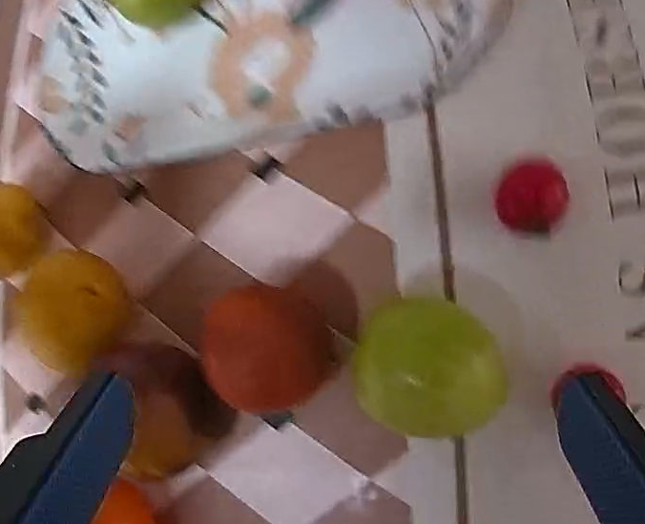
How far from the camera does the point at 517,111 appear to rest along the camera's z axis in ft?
0.815

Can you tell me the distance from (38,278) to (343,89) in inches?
6.84

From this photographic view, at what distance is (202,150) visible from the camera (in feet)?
0.890

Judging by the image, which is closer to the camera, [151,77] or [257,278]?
[257,278]

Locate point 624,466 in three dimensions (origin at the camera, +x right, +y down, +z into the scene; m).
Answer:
(0.048, 0.034, 0.081)

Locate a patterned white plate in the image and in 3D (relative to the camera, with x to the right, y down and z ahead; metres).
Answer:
(348, 83), at (0.012, -0.084, 0.268)

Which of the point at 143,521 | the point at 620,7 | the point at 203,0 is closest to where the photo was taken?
the point at 620,7

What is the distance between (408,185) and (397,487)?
0.136 meters

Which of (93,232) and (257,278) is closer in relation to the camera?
(257,278)

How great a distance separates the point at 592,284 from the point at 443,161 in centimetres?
8.6

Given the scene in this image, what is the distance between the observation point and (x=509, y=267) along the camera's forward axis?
0.242m

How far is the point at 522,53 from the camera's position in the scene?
250mm

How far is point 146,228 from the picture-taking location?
0.311 metres

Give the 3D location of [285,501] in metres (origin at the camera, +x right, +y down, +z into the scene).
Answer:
(-0.018, 0.114, 0.264)

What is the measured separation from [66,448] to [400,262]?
19.1 centimetres

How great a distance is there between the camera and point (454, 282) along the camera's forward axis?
0.250 m

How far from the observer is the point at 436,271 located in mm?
254

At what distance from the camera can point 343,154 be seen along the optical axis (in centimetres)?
27.5
